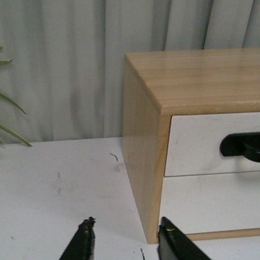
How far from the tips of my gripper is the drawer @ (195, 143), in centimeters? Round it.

26

